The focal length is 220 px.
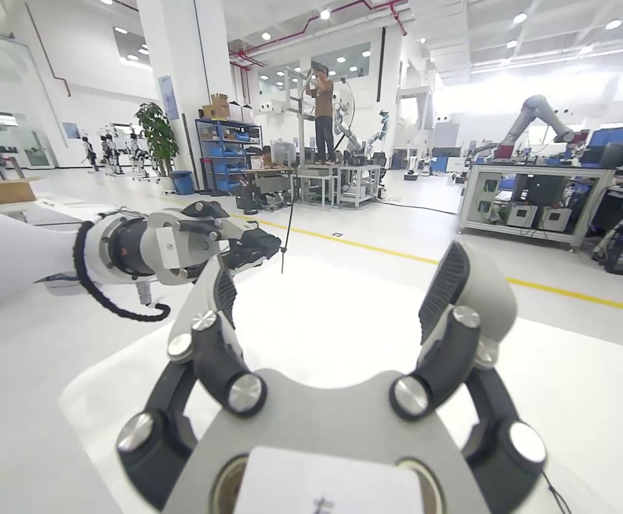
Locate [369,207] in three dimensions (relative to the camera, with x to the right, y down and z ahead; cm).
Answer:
(79.4, -65.8, 438.9)

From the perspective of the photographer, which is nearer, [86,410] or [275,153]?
[86,410]

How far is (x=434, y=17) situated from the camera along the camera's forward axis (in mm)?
4405

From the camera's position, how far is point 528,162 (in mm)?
2737

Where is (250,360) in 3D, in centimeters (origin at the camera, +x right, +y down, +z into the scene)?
(-14.8, 22.3, 40.1)

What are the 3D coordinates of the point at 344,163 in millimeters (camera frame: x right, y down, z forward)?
(279, -1512, 4292)

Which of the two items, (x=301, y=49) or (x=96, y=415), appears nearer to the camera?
(x=96, y=415)

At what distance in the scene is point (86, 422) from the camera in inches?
11.77

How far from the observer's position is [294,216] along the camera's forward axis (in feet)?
12.29

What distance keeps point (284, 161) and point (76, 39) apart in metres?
5.24

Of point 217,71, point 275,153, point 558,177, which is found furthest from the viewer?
point 217,71

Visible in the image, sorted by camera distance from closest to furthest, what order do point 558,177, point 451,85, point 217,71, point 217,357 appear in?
point 217,357 → point 558,177 → point 217,71 → point 451,85

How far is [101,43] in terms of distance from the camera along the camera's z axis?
4.87m

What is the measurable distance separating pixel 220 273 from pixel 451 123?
7.53m

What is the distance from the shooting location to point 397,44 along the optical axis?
5228 mm

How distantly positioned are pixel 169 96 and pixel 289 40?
3.65 meters

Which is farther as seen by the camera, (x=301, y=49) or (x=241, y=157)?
(x=301, y=49)

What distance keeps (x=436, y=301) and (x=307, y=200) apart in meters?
4.67

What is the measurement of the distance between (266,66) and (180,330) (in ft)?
27.25

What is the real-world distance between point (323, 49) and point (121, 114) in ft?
17.89

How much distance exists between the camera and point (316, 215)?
3.81m

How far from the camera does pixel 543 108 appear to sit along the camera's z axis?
2.57 m

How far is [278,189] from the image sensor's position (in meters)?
4.42
